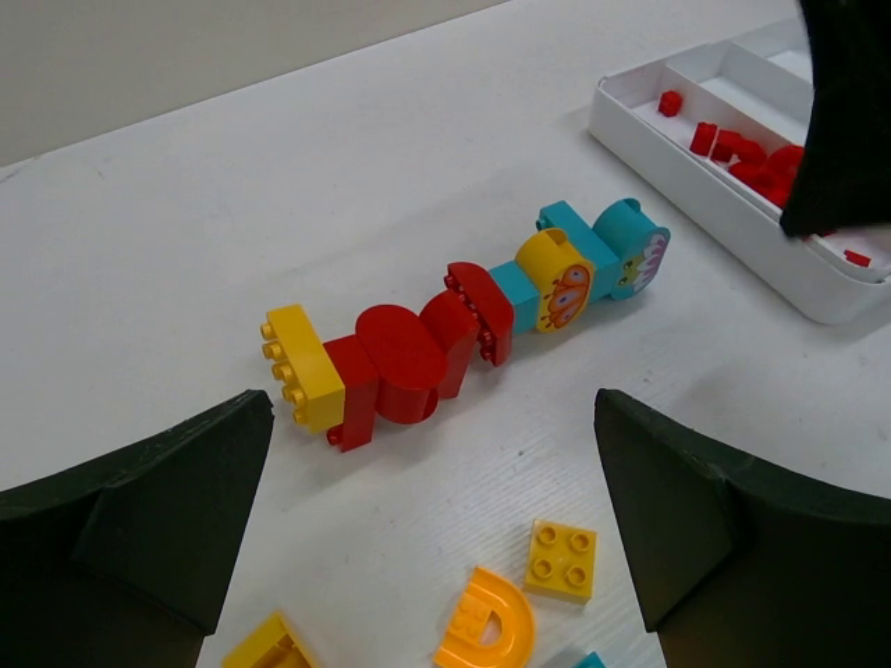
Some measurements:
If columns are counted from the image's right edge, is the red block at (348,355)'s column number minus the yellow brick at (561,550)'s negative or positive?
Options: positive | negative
positive
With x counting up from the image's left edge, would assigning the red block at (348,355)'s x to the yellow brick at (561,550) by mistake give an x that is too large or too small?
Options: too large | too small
too small
